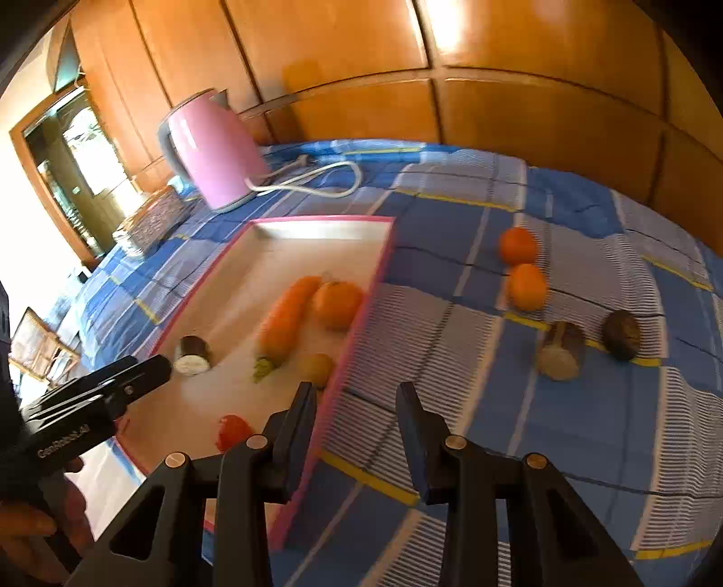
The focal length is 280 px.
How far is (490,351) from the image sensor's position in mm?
187

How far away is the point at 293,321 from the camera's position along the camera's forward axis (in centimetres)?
21.8

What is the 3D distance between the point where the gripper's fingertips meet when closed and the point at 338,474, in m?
0.070

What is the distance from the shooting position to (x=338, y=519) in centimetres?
13.5

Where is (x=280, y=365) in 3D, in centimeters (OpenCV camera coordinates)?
(-6.0, 4.0, 21.4)

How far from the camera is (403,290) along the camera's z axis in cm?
24.1

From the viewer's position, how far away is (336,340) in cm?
21.7

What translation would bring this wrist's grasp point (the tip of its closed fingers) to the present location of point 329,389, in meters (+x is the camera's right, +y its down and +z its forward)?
(-0.017, 0.008, 0.034)

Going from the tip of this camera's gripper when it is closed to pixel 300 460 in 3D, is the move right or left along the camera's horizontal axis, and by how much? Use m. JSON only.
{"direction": "left", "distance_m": 0.019}

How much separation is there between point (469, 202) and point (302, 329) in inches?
9.77

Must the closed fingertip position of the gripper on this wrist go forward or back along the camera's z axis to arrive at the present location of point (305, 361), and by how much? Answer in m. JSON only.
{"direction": "forward", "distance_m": 0.060}

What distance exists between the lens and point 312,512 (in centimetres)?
14.0

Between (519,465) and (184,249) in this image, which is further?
(184,249)

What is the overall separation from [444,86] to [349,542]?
21.54 inches

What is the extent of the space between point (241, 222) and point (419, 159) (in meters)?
0.319

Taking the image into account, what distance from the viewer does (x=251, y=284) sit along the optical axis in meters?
0.288

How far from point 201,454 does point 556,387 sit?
272 millimetres

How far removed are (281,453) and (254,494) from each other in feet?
0.062

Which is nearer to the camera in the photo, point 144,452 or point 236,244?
point 144,452

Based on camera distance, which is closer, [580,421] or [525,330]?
[580,421]

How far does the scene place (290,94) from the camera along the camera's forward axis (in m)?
0.424

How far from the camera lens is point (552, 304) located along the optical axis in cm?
19.7

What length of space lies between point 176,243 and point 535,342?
59.6 cm

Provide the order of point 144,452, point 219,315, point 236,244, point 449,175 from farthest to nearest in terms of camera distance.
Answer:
point 449,175 → point 236,244 → point 219,315 → point 144,452

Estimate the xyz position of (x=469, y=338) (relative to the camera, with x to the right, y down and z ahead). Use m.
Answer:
(0.086, 0.018, 0.198)

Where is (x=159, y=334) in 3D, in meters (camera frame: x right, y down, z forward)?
(-0.243, 0.024, 0.282)

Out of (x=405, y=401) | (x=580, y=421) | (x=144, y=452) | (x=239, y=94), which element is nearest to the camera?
(x=405, y=401)
